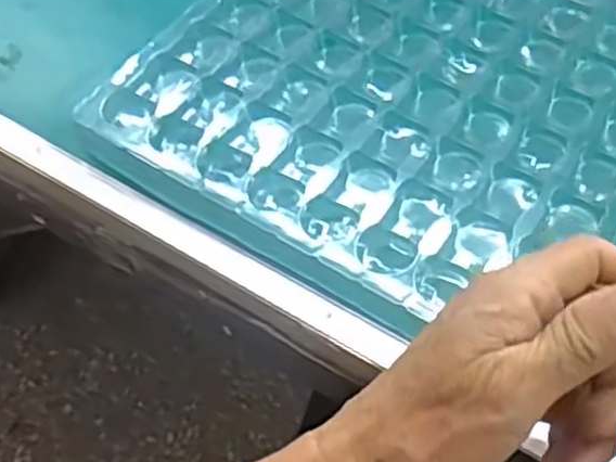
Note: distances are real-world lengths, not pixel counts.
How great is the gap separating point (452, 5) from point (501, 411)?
30.5 centimetres

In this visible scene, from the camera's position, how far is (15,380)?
1173mm

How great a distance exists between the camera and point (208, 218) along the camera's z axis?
410mm

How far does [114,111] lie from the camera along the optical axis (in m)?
0.44

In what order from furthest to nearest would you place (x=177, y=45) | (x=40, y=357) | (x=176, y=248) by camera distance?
(x=40, y=357) → (x=177, y=45) → (x=176, y=248)

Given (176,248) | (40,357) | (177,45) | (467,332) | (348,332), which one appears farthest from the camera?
(40,357)

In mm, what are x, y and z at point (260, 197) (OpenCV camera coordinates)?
(-24, -17, 410)

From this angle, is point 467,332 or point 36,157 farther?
point 36,157

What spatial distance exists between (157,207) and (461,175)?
0.16 meters

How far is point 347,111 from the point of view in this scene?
0.44 m

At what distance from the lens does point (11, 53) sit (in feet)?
1.64

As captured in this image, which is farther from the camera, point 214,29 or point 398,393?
point 214,29

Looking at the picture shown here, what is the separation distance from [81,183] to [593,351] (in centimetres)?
29.9

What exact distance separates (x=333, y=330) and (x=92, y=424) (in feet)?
2.78

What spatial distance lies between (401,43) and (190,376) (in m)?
0.84

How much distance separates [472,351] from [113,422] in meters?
0.97

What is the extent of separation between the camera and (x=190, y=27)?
1.543ft

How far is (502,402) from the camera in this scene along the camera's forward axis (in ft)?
0.79

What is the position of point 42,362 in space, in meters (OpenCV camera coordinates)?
(-0.391, 0.196, 1.197)

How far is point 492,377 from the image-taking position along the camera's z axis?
0.795ft

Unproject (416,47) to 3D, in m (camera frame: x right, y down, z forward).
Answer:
(0.066, -0.110, 0.456)

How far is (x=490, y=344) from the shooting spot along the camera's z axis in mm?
247

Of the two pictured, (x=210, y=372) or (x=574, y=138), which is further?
(x=210, y=372)
